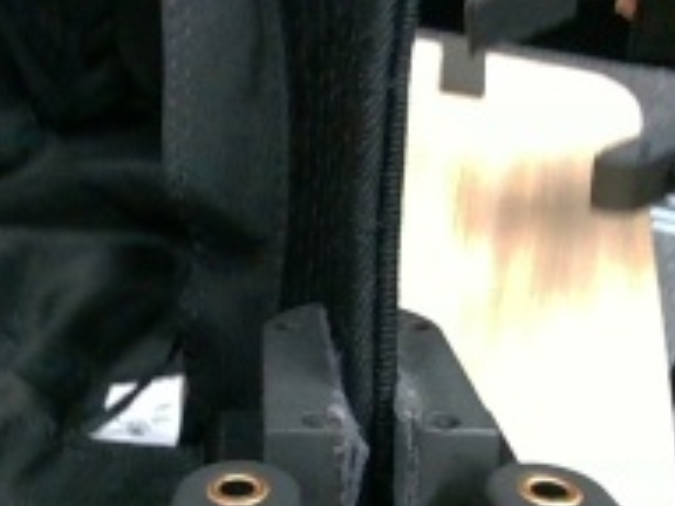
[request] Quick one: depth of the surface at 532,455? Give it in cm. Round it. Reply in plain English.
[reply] From the viewpoint of this photo, the surface at 532,455 is 24 cm away.
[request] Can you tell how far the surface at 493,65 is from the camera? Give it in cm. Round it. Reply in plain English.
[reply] The distance between the lens and the surface at 493,65 is 39 cm.
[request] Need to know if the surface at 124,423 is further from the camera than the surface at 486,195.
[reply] No
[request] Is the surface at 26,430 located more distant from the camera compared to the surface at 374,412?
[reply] Yes
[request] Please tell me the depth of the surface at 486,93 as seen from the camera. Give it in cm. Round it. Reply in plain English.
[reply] Seen from the camera, the surface at 486,93 lies at a depth of 37 cm.
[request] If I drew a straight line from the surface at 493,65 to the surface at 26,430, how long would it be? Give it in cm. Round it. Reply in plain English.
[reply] The surface at 493,65 and the surface at 26,430 sit about 28 cm from each other.
